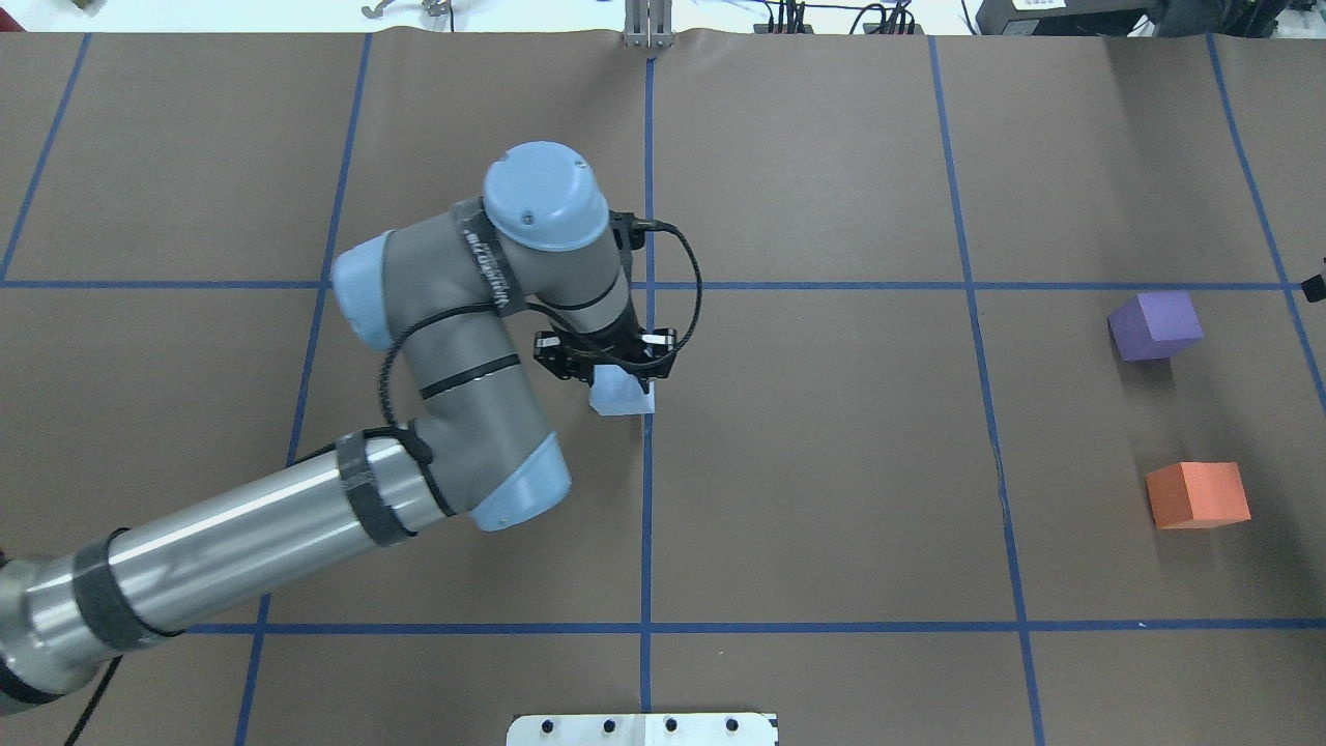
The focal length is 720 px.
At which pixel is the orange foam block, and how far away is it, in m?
(1212, 494), 0.753 m
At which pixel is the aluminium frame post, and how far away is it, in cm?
(647, 24), 99.1 cm
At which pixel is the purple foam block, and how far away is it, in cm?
(1149, 325), 82.2 cm
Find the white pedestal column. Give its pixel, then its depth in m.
(522, 728), 0.710 m
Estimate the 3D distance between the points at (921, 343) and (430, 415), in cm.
60.6
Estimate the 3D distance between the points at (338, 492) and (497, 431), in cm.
10.9
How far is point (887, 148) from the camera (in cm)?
97.8
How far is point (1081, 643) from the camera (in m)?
0.760
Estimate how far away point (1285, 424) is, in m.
0.849
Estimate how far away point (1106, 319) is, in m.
0.890
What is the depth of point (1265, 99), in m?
1.020
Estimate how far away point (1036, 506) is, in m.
0.804
